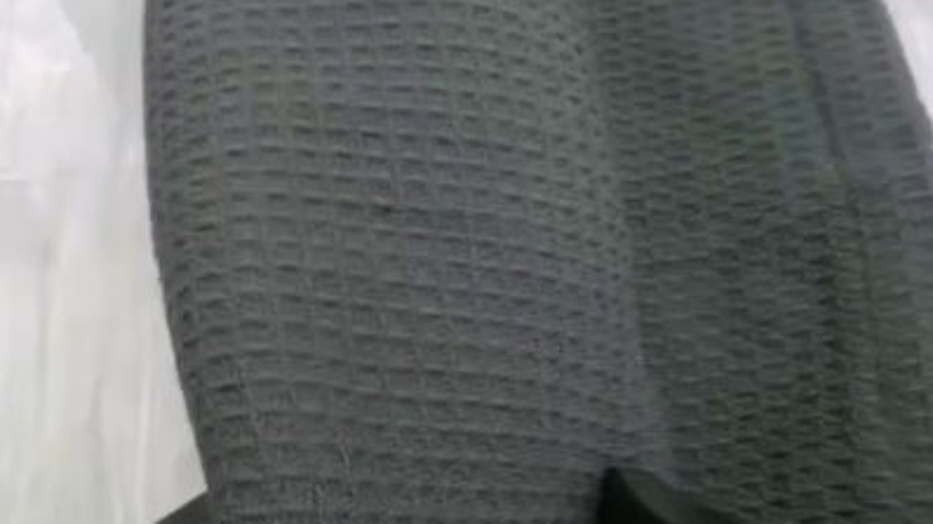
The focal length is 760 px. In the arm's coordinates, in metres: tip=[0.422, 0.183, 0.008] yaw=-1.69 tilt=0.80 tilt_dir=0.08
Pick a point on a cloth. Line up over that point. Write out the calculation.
Cloth: pixel (562, 231)
Spot straight below the gripper: (446, 495)
Gap right in the image ≈ 0.020 m
Gap up in the image ≈ 0.037 m
Image right, in the arm's axes = (cos(yaw), sin(yaw)) = (cos(-1.69), sin(-1.69)) = (-0.119, -0.993)
Image up, in the arm's axes = (-sin(yaw), cos(yaw)) = (0.993, -0.119)
Move = gap right × image right + gap up × image up = 0.020 × (-0.119, -0.993) + 0.037 × (0.993, -0.119) = (0.034, -0.024) m
Goal = tip + move = (0.422, 0.183) + (0.034, -0.024) = (0.456, 0.159) m
Distance to move = √(0.034² + (-0.024)²) = 0.042 m
Lined up before moving (within 0.02 m)? 0.042 ≥ 0.02, so no
